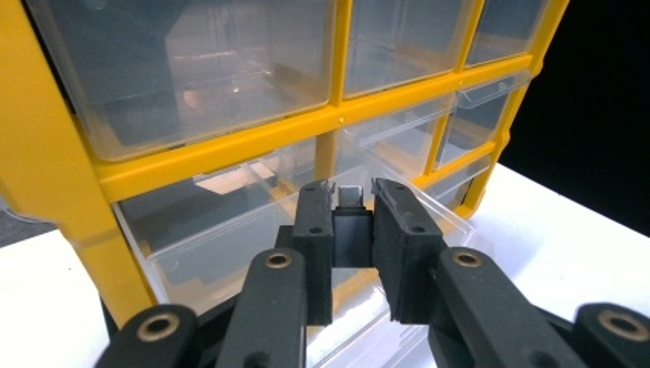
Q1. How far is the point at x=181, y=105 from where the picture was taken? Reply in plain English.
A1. Measured from the camera, the point at x=181, y=105 is 137 mm away.

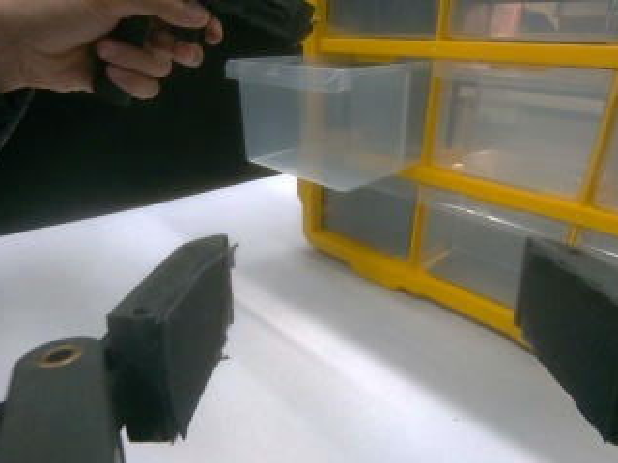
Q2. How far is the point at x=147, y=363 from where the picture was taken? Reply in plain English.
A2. Measured from the camera, the point at x=147, y=363 is 67 mm away.

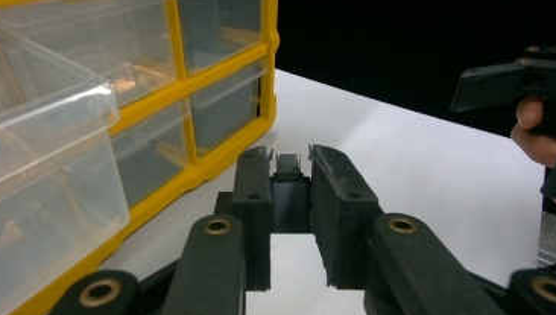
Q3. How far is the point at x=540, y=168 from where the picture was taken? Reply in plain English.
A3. Measured from the camera, the point at x=540, y=168 is 412 mm away.

